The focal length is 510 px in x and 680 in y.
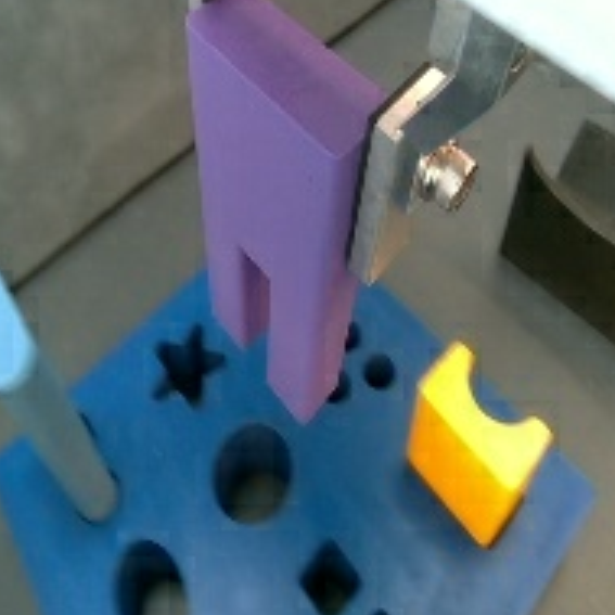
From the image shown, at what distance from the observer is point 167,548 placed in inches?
9.91

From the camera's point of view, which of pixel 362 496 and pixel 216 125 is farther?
pixel 362 496

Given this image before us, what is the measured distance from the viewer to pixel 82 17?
0.415 m

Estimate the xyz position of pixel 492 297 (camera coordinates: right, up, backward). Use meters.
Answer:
(0.133, 0.006, -0.380)

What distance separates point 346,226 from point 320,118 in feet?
0.077

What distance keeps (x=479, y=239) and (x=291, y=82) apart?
0.312m

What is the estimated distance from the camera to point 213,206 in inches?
6.69

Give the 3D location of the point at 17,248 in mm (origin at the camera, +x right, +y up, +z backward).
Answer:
(-237, 36, -396)

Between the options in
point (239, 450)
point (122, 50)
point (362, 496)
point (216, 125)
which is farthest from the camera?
point (122, 50)

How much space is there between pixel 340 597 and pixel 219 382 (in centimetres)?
10.9

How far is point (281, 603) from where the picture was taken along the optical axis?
0.240 m

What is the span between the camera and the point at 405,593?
24.1 cm

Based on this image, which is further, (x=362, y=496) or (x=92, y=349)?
(x=92, y=349)

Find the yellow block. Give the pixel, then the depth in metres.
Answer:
[476,440], 0.220 metres

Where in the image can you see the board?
(476,587)

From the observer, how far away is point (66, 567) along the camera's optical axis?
24.8 cm

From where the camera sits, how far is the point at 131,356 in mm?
306

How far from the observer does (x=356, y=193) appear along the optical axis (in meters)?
0.127

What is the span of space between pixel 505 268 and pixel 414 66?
0.207 metres
